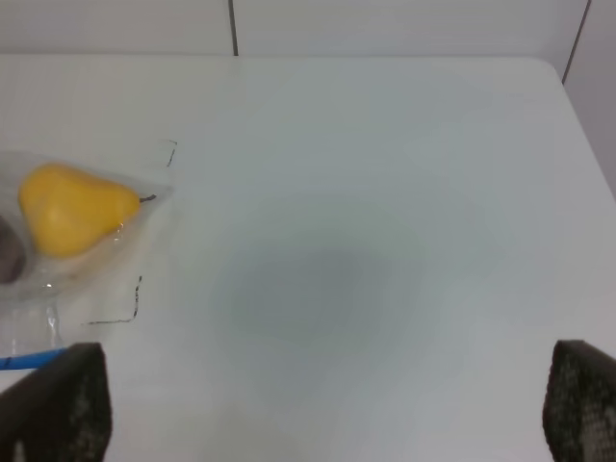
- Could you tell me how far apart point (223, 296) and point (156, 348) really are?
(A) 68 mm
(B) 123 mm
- A
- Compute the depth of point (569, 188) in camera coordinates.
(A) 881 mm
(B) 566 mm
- B
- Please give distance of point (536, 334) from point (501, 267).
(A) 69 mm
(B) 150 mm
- A
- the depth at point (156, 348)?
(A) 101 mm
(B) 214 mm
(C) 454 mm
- C
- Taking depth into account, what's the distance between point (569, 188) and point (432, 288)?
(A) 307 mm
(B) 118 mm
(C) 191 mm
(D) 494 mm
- C
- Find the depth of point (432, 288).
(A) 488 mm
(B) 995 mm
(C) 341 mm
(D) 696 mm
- A
